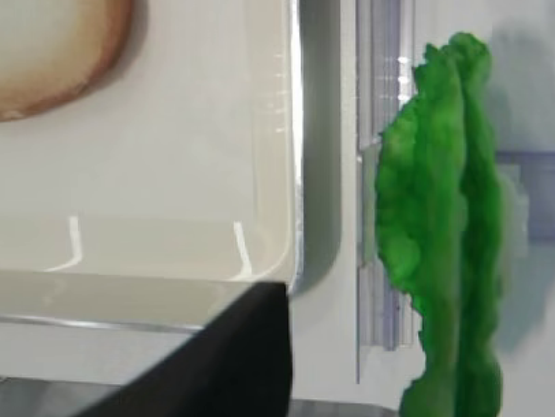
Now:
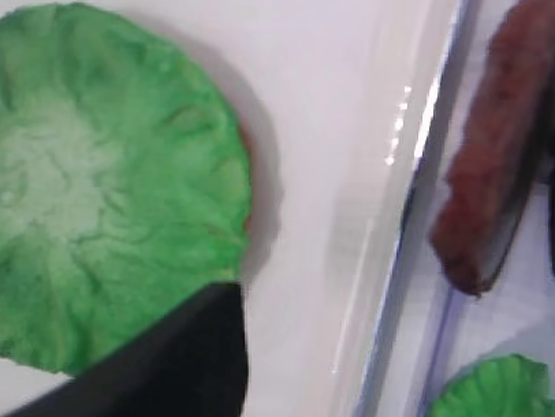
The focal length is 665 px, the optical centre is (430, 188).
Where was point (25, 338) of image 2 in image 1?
out of view
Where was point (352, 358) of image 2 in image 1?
[306, 113]
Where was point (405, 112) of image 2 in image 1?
out of view
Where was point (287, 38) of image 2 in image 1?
out of view
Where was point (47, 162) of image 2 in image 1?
out of view
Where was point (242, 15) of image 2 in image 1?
out of view
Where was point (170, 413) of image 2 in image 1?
on the gripper
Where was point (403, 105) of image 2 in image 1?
out of view
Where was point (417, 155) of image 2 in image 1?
out of view
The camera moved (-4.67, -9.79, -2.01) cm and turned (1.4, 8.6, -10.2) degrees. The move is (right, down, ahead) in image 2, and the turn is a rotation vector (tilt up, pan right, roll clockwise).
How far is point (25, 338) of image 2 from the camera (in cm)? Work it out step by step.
In image 1: out of view, so can't triangulate
Depth by eye ~ 22.2 cm
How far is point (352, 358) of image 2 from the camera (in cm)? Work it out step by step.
In image 1: (306, 113)
Lens distortion: small
With the camera's turn undone = (306, 113) rotated by (-1.4, -8.6, 10.2) degrees = (215, 96)
Disparity in y = 96 - 358 = -262 px
Pixels from centre = 96 - 188 = -92 px
Depth = (focal length * move down - pixels from centre * move ahead) / disparity = (665 * (-9.79) - (-92) * (-2.01)) / (-262) = (-6510.35 - 184.92) / (-262) = -6695.27 / (-262) = 25.6 cm
